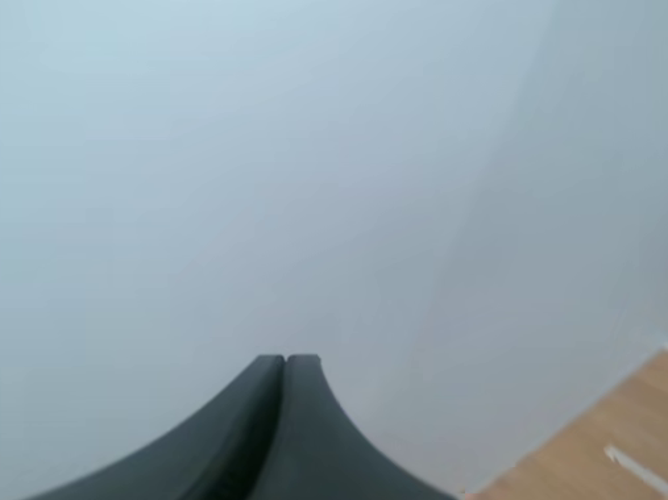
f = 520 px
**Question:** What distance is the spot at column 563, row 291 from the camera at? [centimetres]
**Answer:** Around 55.6 cm

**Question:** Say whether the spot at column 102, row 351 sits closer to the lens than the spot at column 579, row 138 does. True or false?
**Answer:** True

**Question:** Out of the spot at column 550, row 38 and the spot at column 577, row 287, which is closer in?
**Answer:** The spot at column 550, row 38

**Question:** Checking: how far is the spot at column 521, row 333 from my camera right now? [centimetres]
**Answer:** Around 54.9 cm

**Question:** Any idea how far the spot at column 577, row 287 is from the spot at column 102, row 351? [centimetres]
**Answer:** Around 48.1 cm

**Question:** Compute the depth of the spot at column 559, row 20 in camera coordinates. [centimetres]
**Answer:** Around 47.5 cm

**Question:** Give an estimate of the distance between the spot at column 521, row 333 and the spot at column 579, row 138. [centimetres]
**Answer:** Around 21.2 cm

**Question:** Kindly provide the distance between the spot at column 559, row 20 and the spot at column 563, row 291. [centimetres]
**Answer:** Around 27.7 cm

